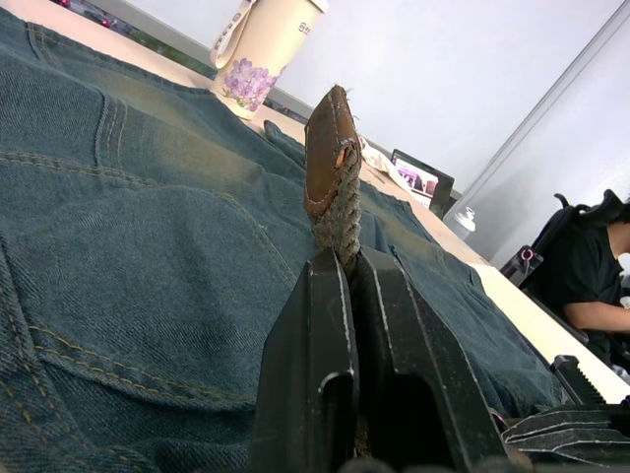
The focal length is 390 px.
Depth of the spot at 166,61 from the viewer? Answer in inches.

around 18.3 inches

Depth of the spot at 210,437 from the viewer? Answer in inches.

around 4.9 inches

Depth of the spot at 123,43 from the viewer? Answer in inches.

around 16.9 inches

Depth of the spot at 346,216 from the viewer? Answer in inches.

around 3.6 inches

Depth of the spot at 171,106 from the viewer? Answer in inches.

around 13.7 inches

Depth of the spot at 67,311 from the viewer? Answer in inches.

around 5.1 inches

